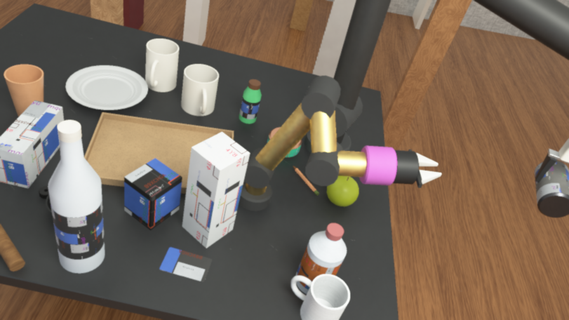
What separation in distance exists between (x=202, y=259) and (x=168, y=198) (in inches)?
5.34

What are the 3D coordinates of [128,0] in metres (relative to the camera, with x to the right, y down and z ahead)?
(-0.798, -0.817, 2.423)

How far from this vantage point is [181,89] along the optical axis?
1.30 meters

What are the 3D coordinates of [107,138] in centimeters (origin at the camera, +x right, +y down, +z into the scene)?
(-40.8, -5.1, 109.3)

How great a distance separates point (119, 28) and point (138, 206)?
30.60 inches

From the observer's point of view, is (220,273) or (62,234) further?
(220,273)

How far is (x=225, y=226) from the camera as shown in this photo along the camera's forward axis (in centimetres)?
94.2

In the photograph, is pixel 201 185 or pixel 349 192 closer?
pixel 201 185

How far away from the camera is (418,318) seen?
1661 millimetres

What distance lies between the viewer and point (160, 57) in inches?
47.33

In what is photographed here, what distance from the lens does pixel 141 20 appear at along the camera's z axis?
2.71 m

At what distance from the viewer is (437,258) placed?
189.2 cm

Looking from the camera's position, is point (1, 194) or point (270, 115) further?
point (270, 115)

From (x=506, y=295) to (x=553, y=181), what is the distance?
1026 millimetres

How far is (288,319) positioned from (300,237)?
195 millimetres

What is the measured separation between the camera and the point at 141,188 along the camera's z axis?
0.88 m

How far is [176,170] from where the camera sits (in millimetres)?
1065

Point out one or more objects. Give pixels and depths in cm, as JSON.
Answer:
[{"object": "pencil", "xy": [306, 181], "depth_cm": 112.5}, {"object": "mug", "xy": [326, 294], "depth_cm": 88.5}, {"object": "can", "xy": [554, 191], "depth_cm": 94.8}, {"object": "bottle", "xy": [250, 102], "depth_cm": 120.8}]
